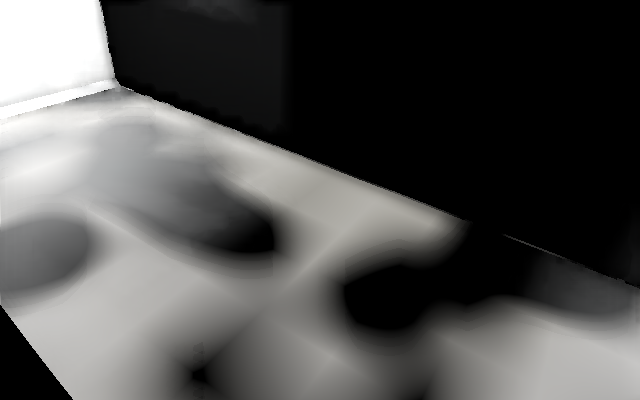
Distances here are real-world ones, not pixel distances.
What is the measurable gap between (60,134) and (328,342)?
16.2cm

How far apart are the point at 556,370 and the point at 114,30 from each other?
250mm

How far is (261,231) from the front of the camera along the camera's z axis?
0.489ft

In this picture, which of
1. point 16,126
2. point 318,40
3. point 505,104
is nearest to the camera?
point 505,104

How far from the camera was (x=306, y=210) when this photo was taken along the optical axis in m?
0.16

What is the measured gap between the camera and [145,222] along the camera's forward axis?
14.8 cm

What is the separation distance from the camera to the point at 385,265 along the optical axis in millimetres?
140

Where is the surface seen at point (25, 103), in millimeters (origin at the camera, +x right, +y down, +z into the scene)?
(-147, -48, 213)

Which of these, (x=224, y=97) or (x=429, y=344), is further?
(x=224, y=97)

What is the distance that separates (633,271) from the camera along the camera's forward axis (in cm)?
13.9

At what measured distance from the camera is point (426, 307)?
0.13 m

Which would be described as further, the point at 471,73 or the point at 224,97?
the point at 224,97

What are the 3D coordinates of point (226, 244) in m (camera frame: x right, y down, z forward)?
(-0.031, 0.015, 0.142)

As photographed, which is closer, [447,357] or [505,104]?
[447,357]

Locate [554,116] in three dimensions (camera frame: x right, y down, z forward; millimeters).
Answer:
(72, -26, 132)

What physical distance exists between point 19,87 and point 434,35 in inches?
7.75

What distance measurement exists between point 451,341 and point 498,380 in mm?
14

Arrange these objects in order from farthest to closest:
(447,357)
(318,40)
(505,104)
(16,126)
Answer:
(16,126)
(318,40)
(505,104)
(447,357)

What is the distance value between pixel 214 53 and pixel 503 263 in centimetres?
15.2

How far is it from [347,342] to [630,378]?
0.07m

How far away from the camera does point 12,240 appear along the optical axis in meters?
0.14

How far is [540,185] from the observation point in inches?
5.64

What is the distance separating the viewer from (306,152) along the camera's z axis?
0.636 feet
